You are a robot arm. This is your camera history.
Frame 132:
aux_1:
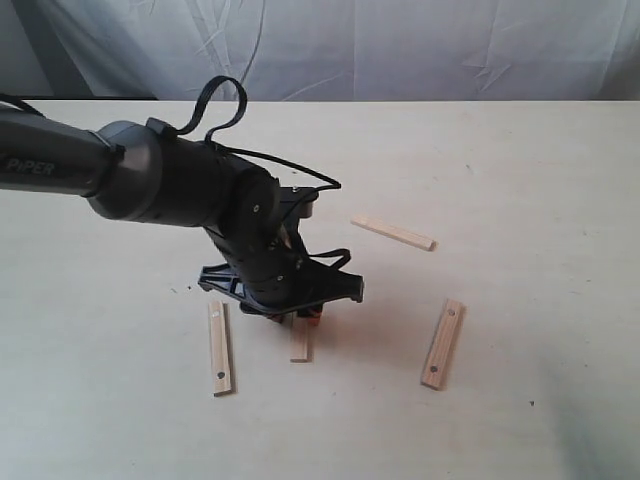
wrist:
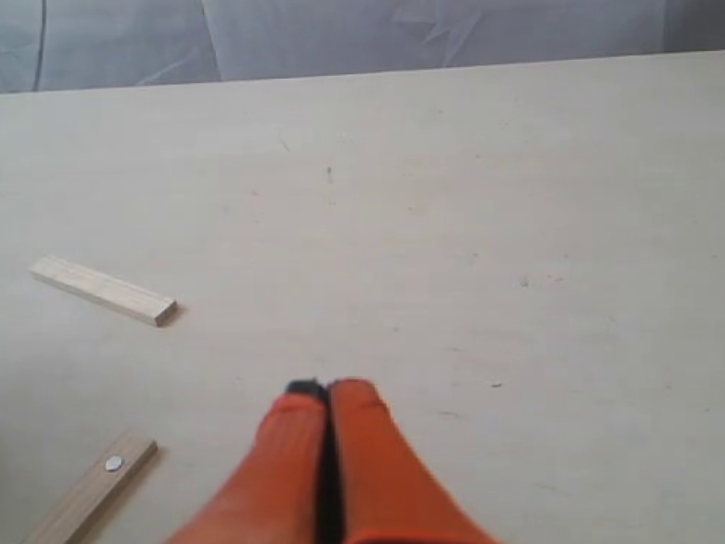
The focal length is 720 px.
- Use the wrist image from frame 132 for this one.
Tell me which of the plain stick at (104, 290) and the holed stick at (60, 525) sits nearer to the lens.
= holed stick
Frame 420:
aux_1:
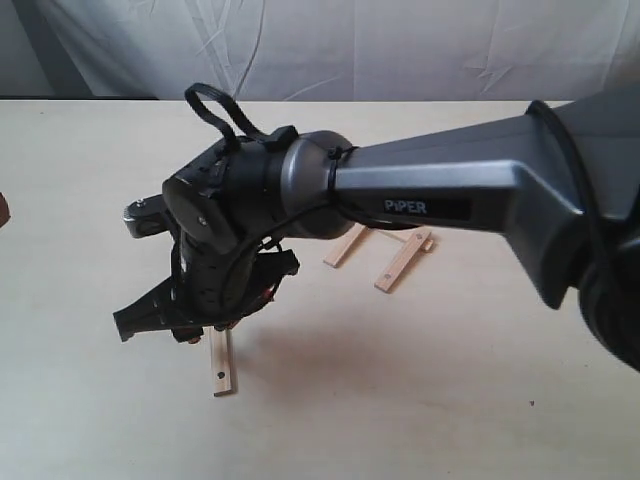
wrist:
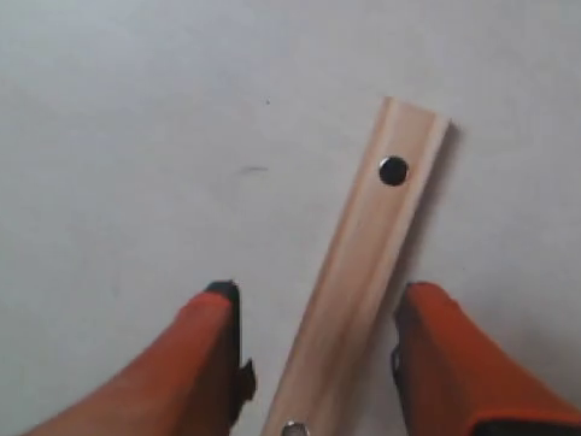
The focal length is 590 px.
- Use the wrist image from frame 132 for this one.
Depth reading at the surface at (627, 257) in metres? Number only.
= 0.420
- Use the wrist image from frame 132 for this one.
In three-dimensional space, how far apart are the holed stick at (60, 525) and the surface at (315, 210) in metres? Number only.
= 0.251
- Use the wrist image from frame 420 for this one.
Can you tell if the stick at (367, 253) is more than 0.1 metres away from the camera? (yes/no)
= yes
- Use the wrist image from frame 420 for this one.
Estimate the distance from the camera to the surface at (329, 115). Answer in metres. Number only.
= 0.152
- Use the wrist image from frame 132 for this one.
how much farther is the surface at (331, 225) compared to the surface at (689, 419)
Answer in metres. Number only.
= 0.141
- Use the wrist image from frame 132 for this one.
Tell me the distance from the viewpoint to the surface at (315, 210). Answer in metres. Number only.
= 0.486
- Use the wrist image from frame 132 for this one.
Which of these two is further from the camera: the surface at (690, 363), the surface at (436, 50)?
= surface at (436, 50)
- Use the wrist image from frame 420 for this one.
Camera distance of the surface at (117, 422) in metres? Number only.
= 0.073
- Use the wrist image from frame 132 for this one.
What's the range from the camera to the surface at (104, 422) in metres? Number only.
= 0.353
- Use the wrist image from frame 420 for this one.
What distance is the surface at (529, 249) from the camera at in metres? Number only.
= 0.150
